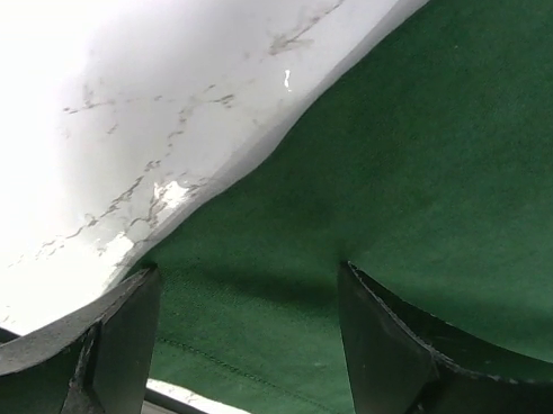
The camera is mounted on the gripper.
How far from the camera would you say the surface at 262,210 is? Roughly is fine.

~0.14 m.

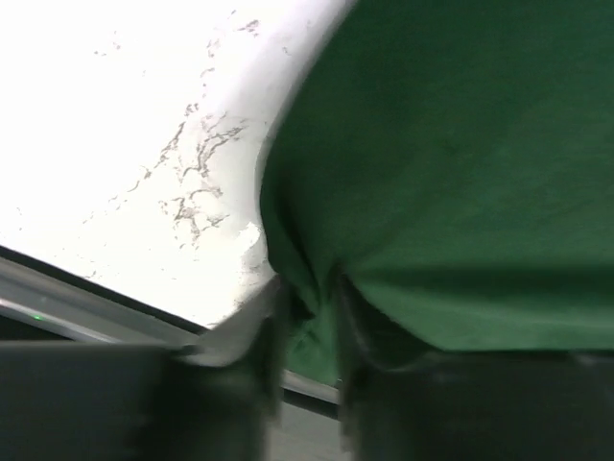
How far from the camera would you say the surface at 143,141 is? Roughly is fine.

~0.11 m.

